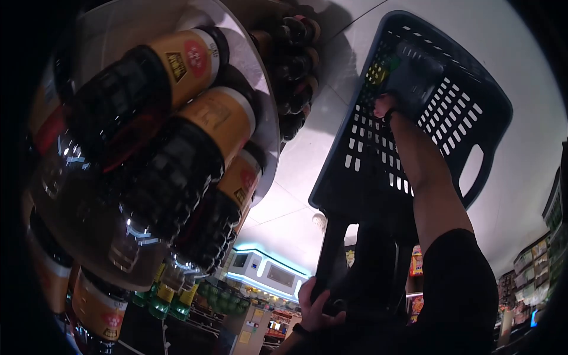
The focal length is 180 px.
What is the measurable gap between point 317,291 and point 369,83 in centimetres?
71.5

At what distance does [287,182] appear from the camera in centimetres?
130.0

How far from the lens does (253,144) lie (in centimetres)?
33.6

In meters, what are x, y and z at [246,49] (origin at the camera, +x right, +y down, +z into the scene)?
(-0.074, -0.192, 0.202)

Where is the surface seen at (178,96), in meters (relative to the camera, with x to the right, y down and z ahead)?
(-0.135, -0.097, 0.155)

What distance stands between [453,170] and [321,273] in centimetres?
46.5

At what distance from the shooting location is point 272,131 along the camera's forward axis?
31.3 cm

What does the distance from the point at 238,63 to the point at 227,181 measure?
187 mm

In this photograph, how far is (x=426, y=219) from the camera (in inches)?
8.37

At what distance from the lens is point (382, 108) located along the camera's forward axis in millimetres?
472

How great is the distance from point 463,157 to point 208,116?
58.3cm

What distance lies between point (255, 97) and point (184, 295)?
0.545m

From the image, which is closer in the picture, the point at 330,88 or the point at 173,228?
the point at 173,228

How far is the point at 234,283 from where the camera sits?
2495 millimetres

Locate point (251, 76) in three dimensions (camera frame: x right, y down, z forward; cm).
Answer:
(-7.0, -16.1, 23.6)

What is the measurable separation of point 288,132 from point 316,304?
52.1cm

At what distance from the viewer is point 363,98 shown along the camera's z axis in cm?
69.7

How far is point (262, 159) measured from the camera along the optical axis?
14.16 inches

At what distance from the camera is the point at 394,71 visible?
0.566 metres
